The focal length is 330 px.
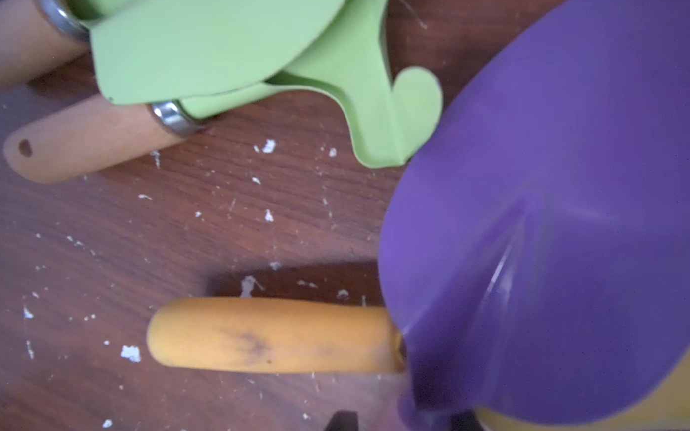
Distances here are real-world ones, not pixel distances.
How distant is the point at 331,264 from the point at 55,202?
0.544 feet

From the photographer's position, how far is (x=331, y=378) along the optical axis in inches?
5.28

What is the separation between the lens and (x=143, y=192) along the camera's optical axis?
17.3 centimetres

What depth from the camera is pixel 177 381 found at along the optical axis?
172mm

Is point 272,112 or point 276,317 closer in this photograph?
point 276,317

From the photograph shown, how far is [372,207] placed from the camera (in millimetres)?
122

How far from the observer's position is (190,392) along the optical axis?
16.9cm

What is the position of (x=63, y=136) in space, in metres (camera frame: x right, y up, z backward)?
(-0.112, 0.029, -0.153)

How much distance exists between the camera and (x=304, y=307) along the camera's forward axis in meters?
0.109

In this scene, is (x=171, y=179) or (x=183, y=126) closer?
(x=183, y=126)

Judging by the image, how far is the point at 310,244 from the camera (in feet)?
0.442

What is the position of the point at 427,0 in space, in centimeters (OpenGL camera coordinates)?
(2.7, 6.5, -11.0)

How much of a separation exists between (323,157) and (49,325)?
0.198 m

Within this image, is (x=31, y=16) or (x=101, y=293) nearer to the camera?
(x=31, y=16)

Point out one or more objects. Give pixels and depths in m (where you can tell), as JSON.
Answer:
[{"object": "purple trowel", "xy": [575, 227]}, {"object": "yellow trowel", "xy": [266, 334], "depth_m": 0.106}]

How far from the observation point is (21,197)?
0.698 feet

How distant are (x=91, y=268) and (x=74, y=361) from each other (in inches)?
2.20

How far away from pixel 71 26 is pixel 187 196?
0.231 ft
